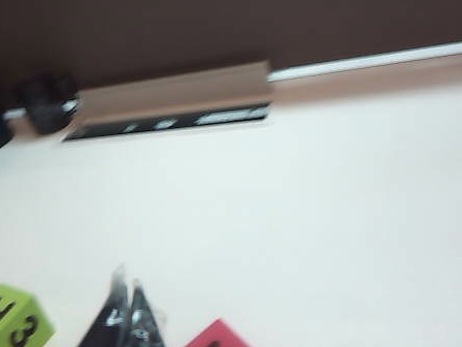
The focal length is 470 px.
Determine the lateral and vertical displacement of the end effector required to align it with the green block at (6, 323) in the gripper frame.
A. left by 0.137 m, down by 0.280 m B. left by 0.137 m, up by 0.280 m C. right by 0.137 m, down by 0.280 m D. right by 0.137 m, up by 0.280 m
A
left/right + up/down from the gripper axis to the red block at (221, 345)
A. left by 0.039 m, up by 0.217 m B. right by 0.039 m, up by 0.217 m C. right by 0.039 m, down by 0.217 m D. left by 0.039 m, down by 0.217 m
C
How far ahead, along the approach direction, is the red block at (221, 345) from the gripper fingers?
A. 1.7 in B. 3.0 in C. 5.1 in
C
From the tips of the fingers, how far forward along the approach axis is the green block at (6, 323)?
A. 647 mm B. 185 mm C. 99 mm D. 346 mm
B
